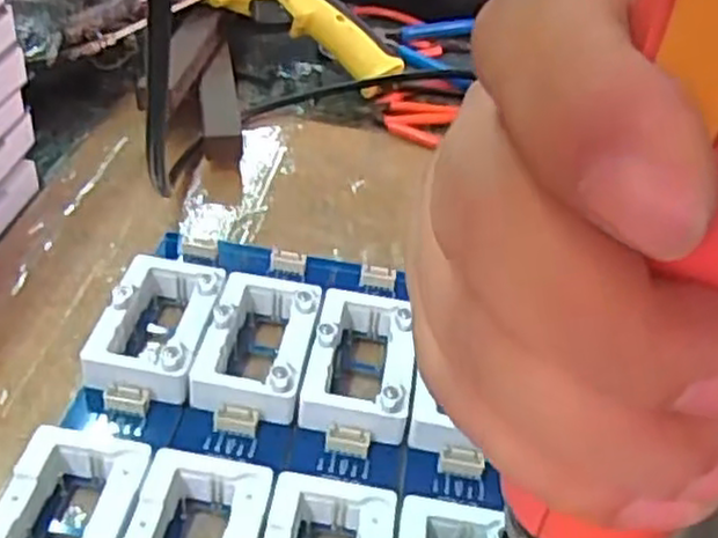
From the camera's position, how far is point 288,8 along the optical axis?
19.81 inches

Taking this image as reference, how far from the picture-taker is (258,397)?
301 millimetres

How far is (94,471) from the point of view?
0.921ft

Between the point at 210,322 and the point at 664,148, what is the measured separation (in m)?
0.244

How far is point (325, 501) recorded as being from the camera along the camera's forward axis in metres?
0.272

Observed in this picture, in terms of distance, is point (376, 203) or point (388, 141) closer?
point (376, 203)

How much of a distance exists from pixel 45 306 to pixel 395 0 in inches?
14.55

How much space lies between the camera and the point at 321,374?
30.9 centimetres

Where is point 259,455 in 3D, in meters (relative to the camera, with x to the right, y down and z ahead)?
(-0.036, 0.067, 0.302)

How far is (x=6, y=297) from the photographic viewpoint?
0.350 m

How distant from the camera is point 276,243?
1.285 feet

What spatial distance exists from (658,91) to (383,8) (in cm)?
52.8

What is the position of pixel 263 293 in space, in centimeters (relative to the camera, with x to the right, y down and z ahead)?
(-4.0, 0.9, 34.2)

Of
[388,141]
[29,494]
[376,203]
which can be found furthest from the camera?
[388,141]

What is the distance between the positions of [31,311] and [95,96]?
184mm

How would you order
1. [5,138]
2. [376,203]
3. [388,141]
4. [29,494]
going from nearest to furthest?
1. [29,494]
2. [5,138]
3. [376,203]
4. [388,141]

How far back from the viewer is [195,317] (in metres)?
0.323

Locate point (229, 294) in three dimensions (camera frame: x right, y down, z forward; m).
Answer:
(-0.054, 0.010, 0.341)

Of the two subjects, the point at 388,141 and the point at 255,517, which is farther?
the point at 388,141

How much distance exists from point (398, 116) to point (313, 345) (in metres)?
0.211

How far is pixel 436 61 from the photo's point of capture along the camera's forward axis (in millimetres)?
554

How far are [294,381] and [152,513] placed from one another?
6.8cm

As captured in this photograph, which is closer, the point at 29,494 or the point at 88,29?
the point at 29,494
